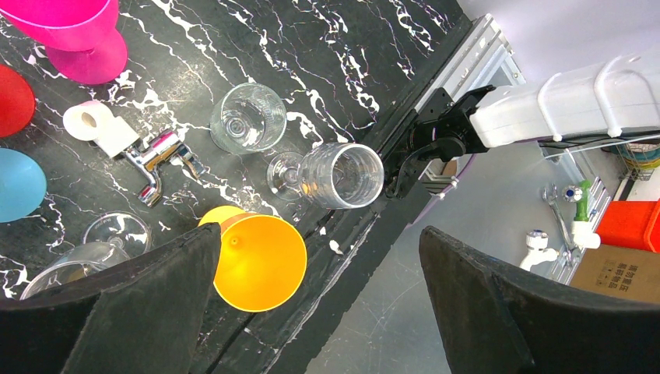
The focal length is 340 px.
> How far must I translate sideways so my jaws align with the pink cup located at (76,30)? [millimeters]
left: 169
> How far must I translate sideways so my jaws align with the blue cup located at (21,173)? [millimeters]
left: 306
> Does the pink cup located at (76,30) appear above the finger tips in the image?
yes
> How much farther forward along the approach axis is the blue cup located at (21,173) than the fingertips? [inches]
5.8
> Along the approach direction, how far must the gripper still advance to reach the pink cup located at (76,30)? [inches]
5.9
